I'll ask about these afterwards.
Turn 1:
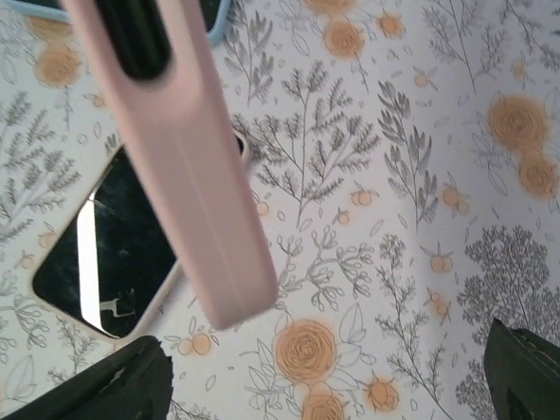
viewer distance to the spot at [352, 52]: 0.294 m
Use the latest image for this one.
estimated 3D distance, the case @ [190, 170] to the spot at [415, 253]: 0.242 m
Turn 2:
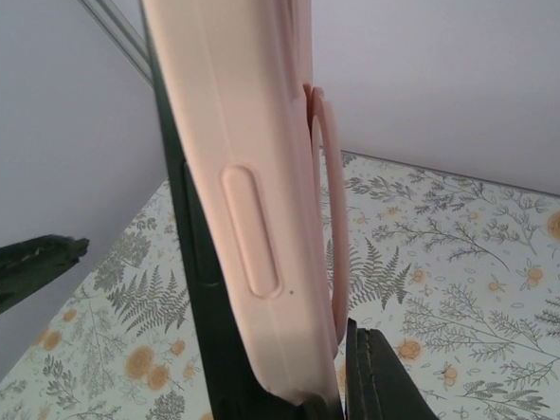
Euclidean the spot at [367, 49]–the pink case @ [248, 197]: 0.410 m
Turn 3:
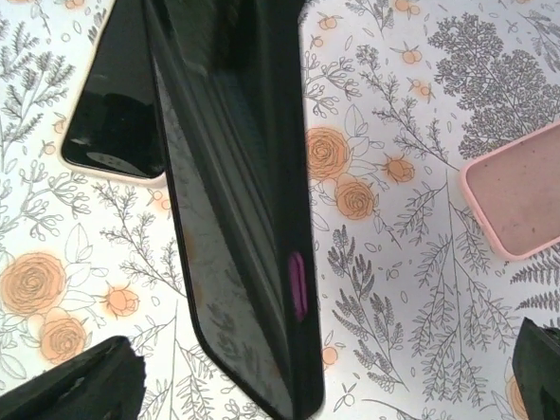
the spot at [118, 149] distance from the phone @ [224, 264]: 0.183 m
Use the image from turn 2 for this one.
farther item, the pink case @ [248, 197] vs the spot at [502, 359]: the spot at [502, 359]
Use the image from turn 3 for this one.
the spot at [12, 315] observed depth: 0.269 m
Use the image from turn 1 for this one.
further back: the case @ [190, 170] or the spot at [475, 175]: the spot at [475, 175]
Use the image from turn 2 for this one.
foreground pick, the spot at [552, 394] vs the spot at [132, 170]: the spot at [552, 394]
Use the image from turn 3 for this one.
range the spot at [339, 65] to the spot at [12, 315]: 0.272 m
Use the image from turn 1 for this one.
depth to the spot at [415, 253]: 0.265 m
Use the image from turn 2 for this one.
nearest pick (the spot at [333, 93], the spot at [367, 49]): the spot at [367, 49]
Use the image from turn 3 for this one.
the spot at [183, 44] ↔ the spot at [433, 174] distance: 0.216 m
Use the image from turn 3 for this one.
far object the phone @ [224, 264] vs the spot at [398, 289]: the spot at [398, 289]
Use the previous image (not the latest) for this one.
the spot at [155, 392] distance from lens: 0.498 m
